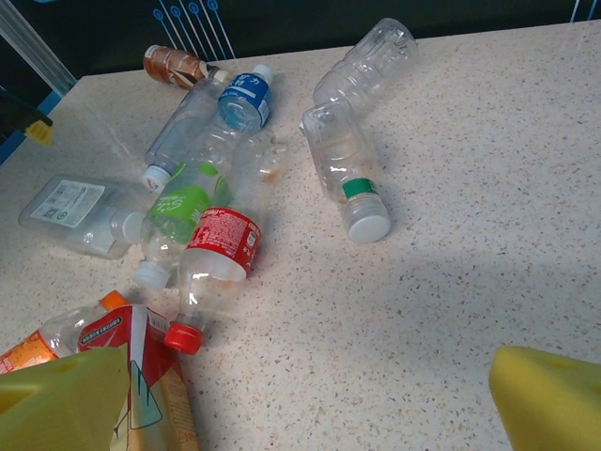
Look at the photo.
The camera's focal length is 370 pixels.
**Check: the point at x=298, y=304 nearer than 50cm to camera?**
yes

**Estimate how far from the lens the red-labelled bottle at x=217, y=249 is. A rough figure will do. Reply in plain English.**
Its depth is about 32cm.

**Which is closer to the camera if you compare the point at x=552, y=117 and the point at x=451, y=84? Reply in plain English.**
I'd say the point at x=552, y=117.

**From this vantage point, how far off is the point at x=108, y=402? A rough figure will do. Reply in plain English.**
It's about 9cm away.

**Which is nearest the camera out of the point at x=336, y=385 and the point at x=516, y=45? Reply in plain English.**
The point at x=336, y=385.

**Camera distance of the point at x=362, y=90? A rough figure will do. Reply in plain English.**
Roughly 42cm.

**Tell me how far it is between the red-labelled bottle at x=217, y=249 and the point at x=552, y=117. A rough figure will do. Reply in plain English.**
About 36cm apart.

